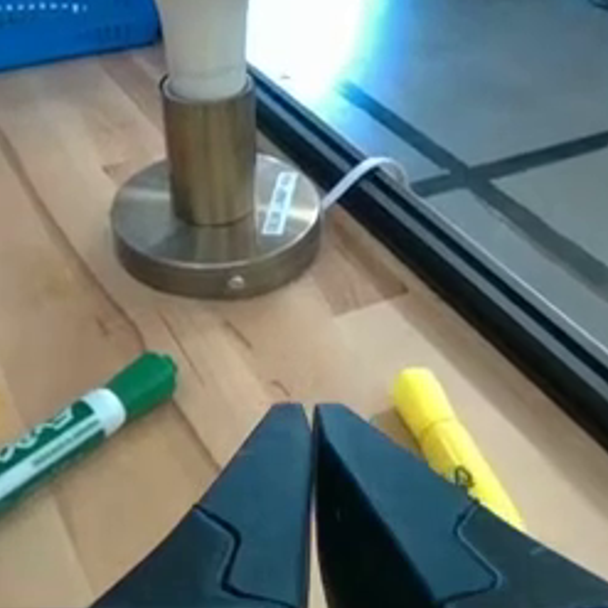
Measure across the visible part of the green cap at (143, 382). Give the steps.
True span ≈ 2.3 cm
Edge pixels: (121, 397), (173, 364)
Span in pixels = √((173 − 121)² + (397 − 364)²) = 62 px
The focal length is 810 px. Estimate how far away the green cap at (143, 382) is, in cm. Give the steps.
Depth = focal length × true span ÷ span in pixels = 810 × 2.3 ÷ 62 = 30.0 cm
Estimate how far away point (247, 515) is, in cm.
7.2
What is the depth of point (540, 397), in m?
0.31
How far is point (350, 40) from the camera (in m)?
2.78
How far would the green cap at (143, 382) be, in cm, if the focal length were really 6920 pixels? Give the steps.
Depth = focal length × true span ÷ span in pixels = 6920 × 2.3 ÷ 62 = 256.7 cm
